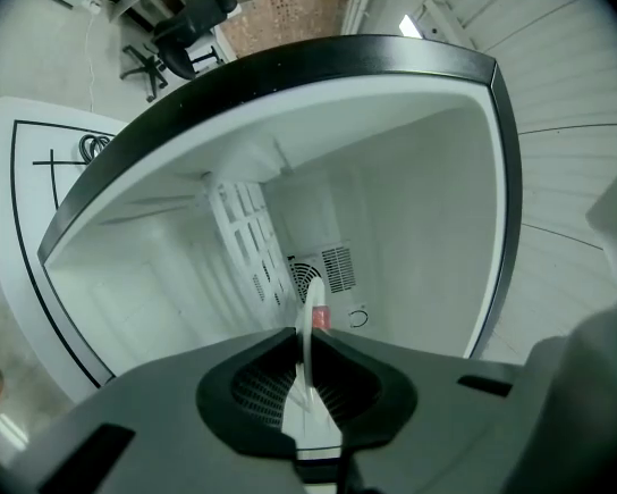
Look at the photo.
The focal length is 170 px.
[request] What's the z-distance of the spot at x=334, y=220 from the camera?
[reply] 0.269 m.
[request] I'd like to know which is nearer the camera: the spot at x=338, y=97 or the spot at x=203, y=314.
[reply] The spot at x=338, y=97.
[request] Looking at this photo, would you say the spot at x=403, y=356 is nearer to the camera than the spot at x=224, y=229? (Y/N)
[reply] Y.
